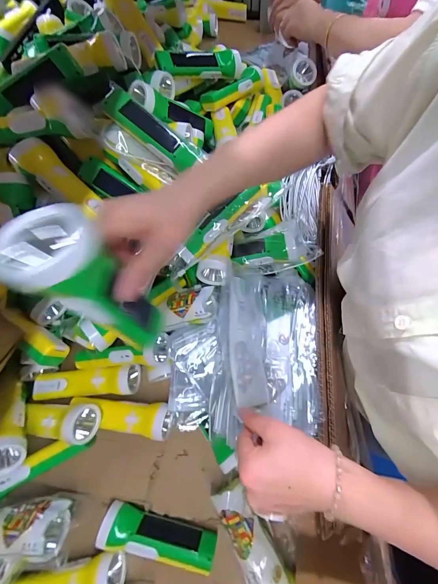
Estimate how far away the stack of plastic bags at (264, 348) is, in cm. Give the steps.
Opposite edges: (234, 266), (234, 451)
Real size ≈ 27.3 cm
Size in the image = 451 − 266 = 185 px
Focal length ≈ 280 px
Depth = focal length × real size / size in the image = 280 × 27.3 / 185 = 41.3 cm
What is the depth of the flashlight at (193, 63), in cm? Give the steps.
Opposite edges: (156, 65), (242, 63)
Real size ≈ 17.2 cm
Size in the image = √((242 − 156)² + (65 − 63)²) = 86 px
Depth = focal length × real size / size in the image = 280 × 17.2 / 86 = 56.0 cm
